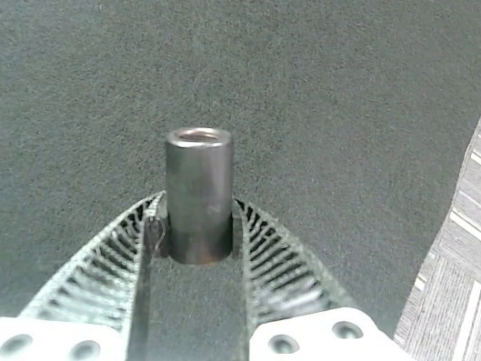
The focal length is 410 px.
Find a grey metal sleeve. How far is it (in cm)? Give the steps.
Location: (199, 187)
Opposite edges: (165, 194), (232, 198)
Size in pixels = √((232 - 165)² + (198 - 194)²) = 67 px
Actual size ≈ 2.0 cm
Depth = focal length · actual size / size in pixels = 410 · 2.0 / 67 = 12.2 cm
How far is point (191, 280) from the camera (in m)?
0.177
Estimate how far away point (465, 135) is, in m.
0.260
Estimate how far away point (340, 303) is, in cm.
8.7
